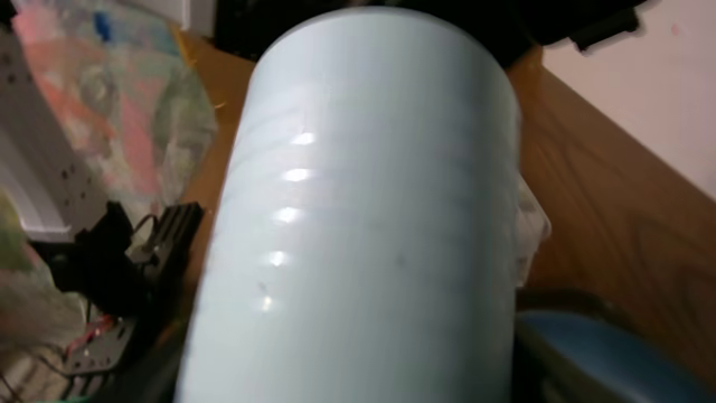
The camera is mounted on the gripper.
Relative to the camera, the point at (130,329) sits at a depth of 0.432 m.
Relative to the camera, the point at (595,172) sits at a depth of 0.533 m.
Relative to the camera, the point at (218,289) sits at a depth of 0.083 m.
